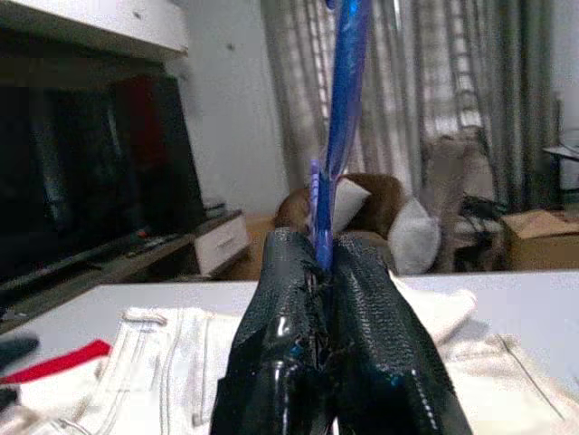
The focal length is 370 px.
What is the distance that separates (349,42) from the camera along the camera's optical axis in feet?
0.200

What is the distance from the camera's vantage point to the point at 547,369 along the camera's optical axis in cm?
37.5

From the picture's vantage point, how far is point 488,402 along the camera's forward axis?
33.7 centimetres

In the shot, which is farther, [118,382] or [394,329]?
[118,382]

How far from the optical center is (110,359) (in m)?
0.415

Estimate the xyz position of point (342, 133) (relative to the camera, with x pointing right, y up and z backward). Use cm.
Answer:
(1.0, 1.5, -6.9)

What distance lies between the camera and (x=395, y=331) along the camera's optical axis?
0.062 m

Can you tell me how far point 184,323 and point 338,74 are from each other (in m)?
0.438

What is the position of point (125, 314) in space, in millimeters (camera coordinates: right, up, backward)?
(-205, -125, -456)

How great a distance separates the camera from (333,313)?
0.072 metres

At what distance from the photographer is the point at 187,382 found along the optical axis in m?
0.362

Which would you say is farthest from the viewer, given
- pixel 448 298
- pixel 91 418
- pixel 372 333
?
pixel 448 298

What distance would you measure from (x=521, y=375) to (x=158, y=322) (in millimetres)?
403

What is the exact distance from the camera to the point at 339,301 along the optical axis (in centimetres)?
7.2

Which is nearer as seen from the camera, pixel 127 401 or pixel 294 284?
pixel 294 284

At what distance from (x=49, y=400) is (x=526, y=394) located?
45.7cm

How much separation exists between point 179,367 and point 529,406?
0.332m

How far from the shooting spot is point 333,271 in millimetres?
83

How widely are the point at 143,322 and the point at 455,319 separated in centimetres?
38.3

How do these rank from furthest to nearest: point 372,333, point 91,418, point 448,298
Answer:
point 448,298 > point 91,418 > point 372,333

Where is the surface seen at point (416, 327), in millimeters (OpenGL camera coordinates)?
(22, -20, -65)

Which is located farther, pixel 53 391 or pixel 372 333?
pixel 53 391

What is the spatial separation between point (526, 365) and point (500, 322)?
10.1 cm
